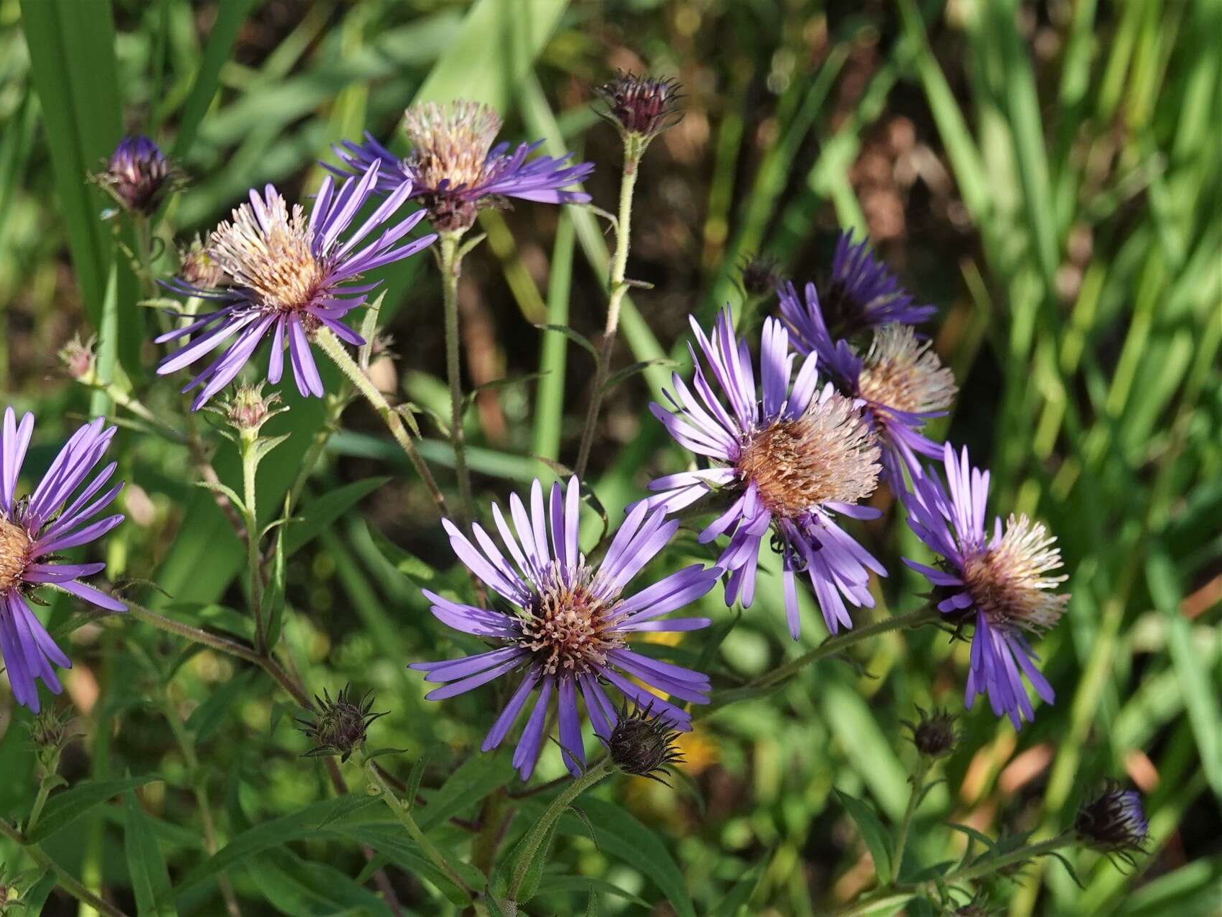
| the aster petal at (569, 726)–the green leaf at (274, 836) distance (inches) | 1.9 |
